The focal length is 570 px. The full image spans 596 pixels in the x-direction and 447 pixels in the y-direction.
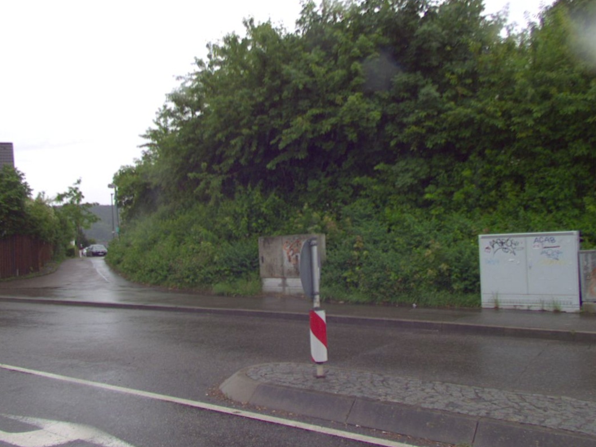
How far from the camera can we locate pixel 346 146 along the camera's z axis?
1699 centimetres

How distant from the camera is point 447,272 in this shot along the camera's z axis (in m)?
13.3

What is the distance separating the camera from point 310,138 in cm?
1613

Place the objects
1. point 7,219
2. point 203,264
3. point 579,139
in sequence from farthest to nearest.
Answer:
1. point 7,219
2. point 203,264
3. point 579,139

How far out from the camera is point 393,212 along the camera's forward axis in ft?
52.8

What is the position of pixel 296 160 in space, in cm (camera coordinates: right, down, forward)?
(-9, -200, 1914)

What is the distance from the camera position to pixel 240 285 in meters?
15.8

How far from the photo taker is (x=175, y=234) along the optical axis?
20.1m

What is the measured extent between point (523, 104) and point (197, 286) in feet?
32.4

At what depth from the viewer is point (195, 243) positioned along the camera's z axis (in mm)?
18504

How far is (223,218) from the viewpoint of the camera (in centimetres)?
1855

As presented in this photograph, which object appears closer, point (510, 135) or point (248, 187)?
point (510, 135)

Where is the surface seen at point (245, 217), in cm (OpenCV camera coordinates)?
(-159, -17, 1710)

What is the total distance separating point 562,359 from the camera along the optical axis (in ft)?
38.6

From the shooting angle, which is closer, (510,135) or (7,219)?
(510,135)

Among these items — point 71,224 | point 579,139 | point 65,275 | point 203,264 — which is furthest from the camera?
point 71,224

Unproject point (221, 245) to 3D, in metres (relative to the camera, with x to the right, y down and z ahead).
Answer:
(-2.33, 0.66, 17.17)

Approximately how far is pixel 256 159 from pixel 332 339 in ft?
19.8

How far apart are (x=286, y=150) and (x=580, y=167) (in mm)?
7676

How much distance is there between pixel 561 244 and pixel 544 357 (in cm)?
220

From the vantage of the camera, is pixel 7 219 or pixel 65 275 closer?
pixel 7 219

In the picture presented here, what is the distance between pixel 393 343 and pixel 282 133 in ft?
23.1

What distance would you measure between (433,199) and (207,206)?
28.0ft
